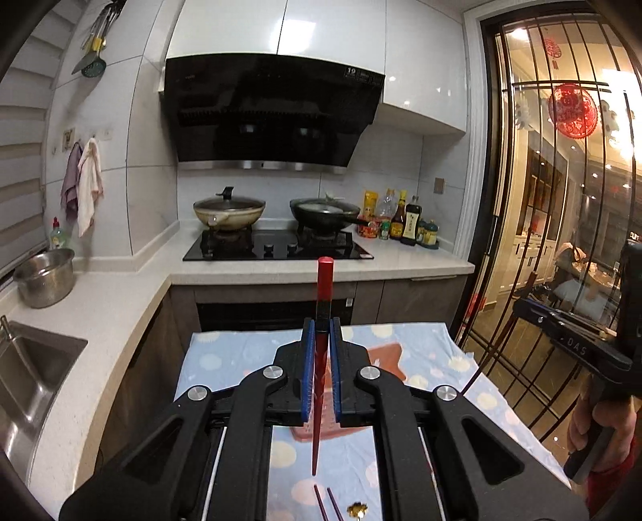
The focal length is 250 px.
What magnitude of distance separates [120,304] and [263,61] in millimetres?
933

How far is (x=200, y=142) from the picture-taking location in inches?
38.12

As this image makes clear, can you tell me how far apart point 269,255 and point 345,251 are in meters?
0.329

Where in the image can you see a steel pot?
(43,276)

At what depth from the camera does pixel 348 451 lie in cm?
30.8

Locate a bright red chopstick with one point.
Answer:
(323, 289)

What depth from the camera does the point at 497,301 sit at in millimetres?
2395

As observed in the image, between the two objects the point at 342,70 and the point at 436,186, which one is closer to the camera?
the point at 342,70

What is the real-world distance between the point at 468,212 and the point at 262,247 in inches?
39.51

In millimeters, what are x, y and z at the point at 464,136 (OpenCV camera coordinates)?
(751, -649, 1024)

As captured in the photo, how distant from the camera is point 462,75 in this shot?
2.873ft

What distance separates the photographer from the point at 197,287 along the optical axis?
0.756 m

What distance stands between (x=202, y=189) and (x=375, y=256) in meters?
0.935

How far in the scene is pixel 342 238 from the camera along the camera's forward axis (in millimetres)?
1162

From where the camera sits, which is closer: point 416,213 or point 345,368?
point 345,368

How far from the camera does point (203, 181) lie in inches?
44.93

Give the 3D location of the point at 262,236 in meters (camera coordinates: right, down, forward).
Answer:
(-0.281, -0.112, 1.154)

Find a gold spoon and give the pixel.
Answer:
[356, 509]

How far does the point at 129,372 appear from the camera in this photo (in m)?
0.376

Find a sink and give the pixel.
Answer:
[28, 365]

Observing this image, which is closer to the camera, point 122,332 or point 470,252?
point 122,332
